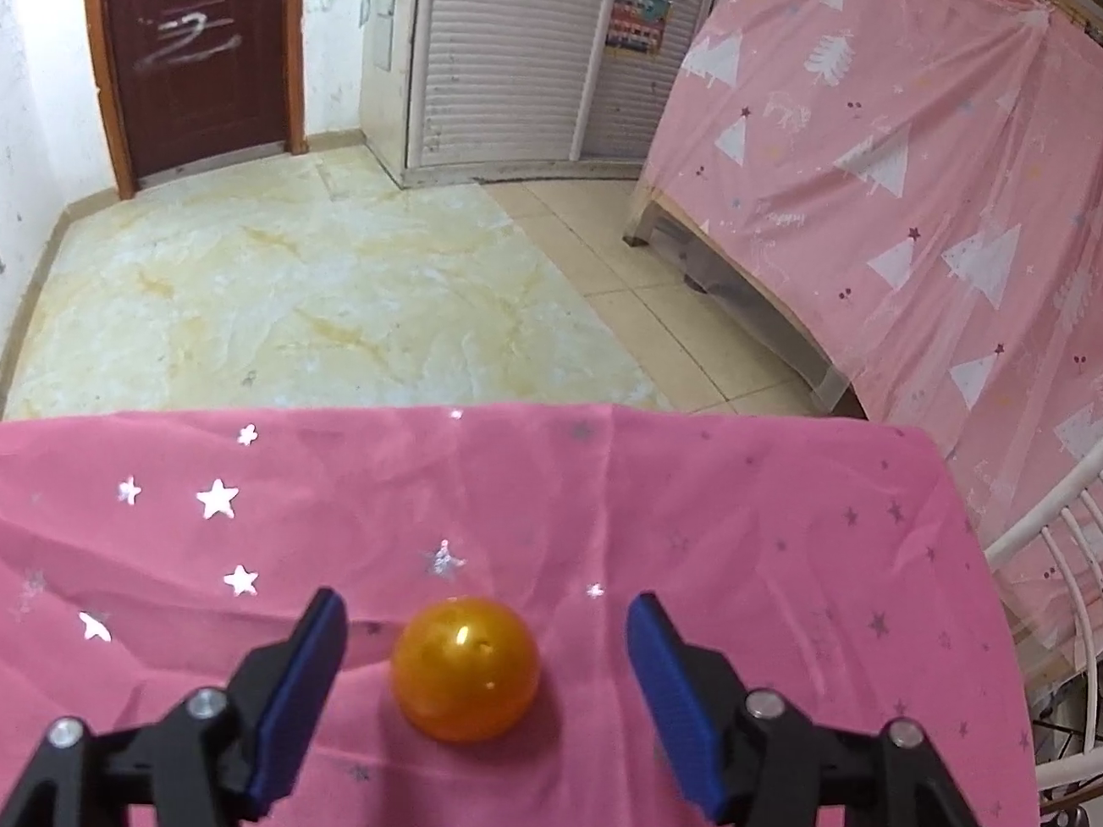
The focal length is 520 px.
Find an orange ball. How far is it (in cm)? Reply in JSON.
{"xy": [466, 670], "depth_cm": 11.7}
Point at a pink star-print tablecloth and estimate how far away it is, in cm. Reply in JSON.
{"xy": [53, 551], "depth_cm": 13.8}
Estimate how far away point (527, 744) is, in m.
0.13
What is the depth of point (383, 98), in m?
1.65
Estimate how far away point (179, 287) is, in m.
1.36
